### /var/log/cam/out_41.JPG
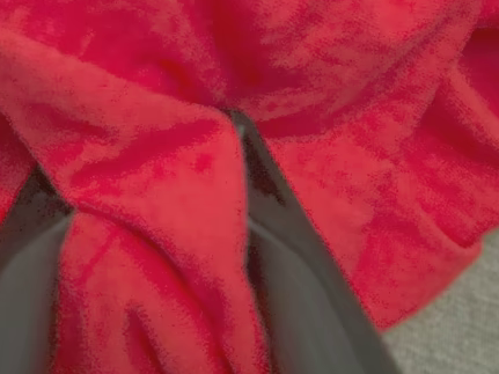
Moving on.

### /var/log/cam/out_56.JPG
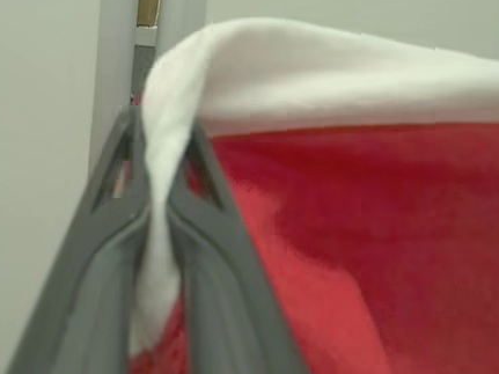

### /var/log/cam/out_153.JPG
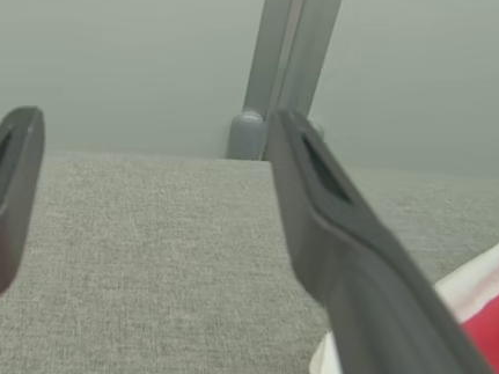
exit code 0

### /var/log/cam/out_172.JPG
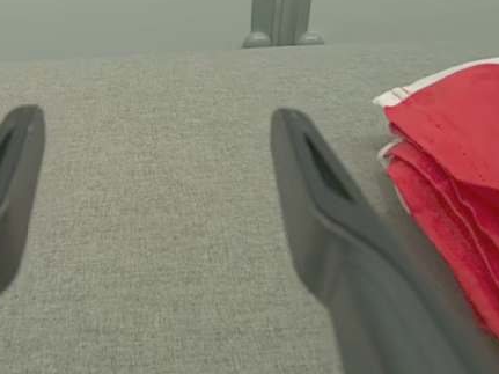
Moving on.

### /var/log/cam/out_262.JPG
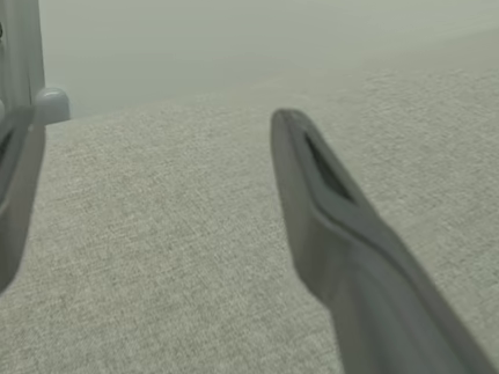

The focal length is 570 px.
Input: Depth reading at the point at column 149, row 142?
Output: about 310 mm
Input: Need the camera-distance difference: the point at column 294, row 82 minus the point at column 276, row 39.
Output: about -342 mm
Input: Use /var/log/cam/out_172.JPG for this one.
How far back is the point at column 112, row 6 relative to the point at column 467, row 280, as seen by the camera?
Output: about 473 mm
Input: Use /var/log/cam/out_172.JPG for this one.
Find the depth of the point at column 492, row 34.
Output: about 824 mm
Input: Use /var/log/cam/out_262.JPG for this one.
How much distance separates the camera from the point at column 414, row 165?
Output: about 312 mm
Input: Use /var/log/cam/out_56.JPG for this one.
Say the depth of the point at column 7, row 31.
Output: about 392 mm
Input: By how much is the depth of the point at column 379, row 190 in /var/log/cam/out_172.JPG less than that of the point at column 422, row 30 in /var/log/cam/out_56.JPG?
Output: 282 mm
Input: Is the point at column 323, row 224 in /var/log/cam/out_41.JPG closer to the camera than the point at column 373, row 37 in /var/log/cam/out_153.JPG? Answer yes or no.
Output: yes
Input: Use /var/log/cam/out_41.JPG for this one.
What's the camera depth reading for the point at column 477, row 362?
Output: about 127 mm
